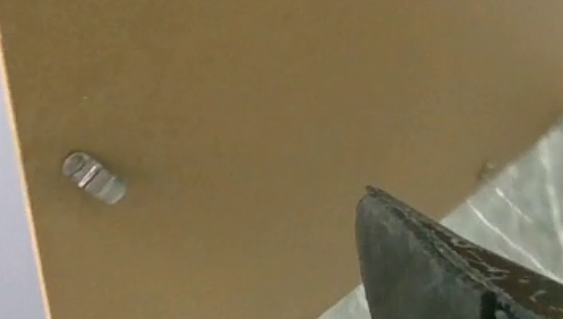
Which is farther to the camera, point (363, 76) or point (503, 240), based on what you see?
point (503, 240)

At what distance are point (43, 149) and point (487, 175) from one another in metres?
0.341

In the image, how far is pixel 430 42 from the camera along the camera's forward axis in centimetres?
28.1

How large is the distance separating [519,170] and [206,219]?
0.386 m

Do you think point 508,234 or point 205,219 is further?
point 508,234

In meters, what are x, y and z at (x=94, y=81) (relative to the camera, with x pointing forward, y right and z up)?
(0.153, -0.043, 0.018)

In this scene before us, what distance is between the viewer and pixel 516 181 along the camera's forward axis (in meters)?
0.544

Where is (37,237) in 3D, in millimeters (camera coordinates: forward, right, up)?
(162, -59, -19)

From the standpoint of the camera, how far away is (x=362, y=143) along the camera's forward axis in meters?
0.280

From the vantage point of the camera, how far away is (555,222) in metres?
0.518

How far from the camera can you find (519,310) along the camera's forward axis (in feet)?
0.287

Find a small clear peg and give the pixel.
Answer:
[95,178]

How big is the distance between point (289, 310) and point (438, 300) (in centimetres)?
21.2

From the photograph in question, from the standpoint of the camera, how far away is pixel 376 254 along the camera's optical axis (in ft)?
0.451

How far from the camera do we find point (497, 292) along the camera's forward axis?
93 millimetres

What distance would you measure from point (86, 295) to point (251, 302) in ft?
0.325

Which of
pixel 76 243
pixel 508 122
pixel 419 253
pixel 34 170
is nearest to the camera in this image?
pixel 419 253

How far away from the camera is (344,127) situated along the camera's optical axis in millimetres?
262
